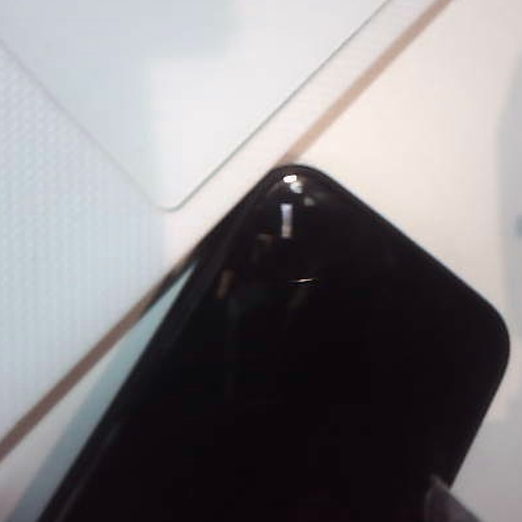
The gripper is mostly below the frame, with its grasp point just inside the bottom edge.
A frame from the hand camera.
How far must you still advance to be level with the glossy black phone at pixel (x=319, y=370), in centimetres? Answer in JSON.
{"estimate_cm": 4.3}
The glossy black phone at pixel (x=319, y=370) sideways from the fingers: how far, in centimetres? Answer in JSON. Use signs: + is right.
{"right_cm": 2.3}
